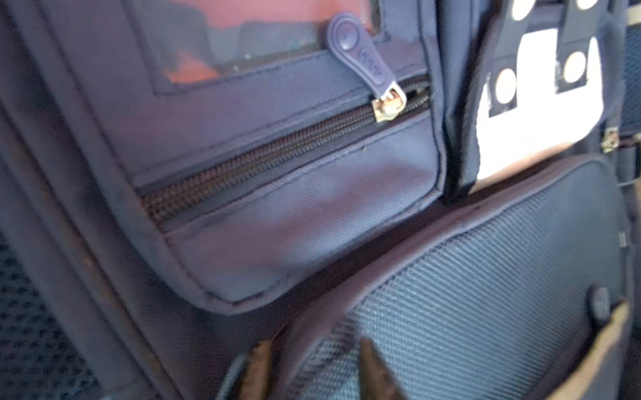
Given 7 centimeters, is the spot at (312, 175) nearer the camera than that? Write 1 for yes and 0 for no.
0
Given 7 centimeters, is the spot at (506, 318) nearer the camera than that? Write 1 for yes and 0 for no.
0
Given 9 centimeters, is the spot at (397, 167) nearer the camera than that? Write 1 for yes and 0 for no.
0
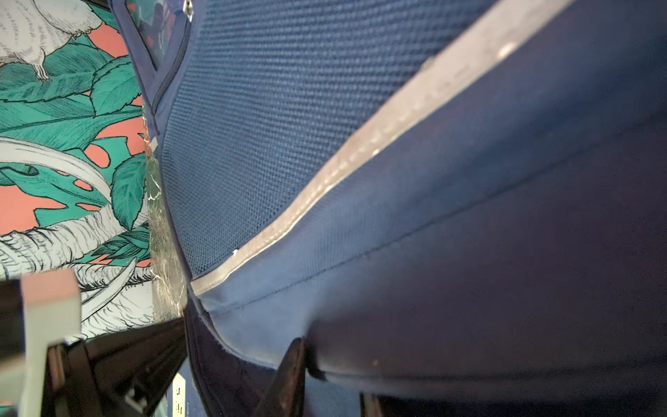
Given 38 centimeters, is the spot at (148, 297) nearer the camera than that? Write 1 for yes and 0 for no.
0
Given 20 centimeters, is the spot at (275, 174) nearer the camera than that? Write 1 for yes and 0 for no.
1
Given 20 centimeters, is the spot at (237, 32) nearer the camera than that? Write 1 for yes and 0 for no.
1
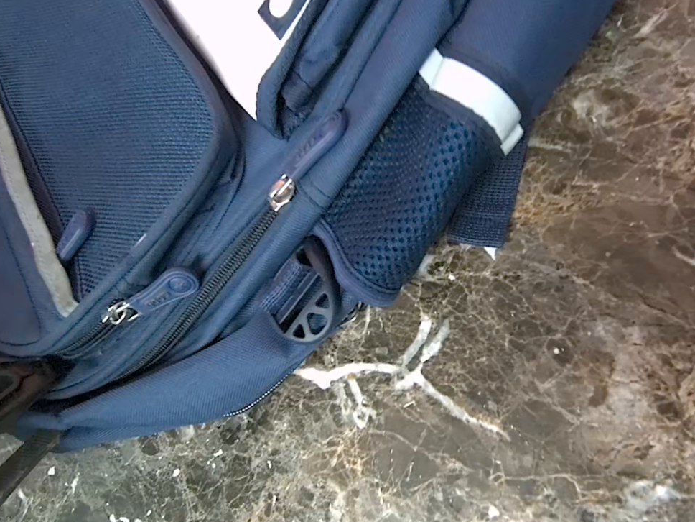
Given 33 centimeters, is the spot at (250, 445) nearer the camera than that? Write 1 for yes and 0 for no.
1
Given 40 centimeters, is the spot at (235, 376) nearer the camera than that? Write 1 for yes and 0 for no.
1
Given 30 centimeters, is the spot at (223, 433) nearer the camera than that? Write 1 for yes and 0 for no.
1
